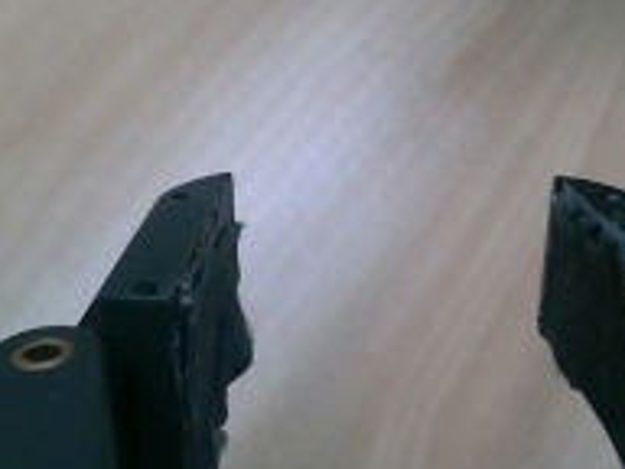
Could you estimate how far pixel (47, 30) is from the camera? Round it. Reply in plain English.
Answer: Around 19 centimetres.
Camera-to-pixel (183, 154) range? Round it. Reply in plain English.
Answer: 18 centimetres, roughly.
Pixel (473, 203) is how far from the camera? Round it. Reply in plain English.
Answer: Somewhere near 19 centimetres.
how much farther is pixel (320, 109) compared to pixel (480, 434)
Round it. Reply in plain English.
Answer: Depth difference is 3 centimetres.
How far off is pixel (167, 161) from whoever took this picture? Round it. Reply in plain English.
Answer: Approximately 18 centimetres.
